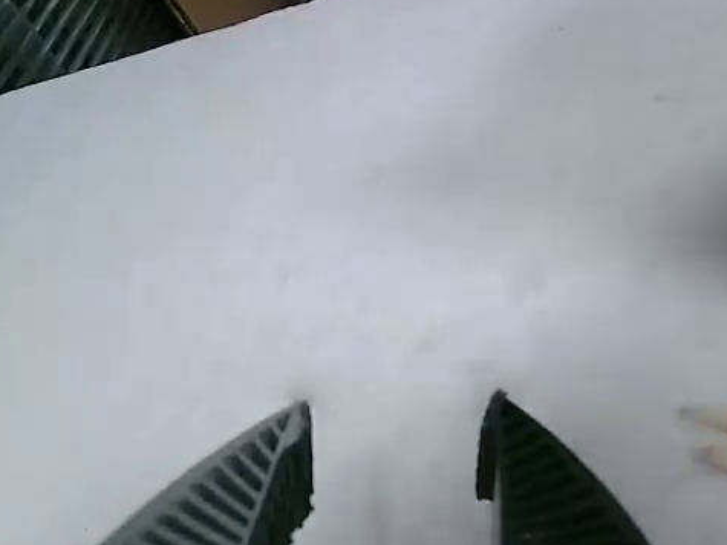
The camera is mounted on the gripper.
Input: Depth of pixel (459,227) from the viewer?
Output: 9.9 inches.
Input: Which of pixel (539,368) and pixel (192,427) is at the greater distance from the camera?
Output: Pixel (192,427).
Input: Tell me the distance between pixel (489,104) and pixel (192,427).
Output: 6.8 inches.
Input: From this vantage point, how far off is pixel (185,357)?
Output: 10.3 inches.
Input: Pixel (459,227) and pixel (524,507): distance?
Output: 6.5 inches.
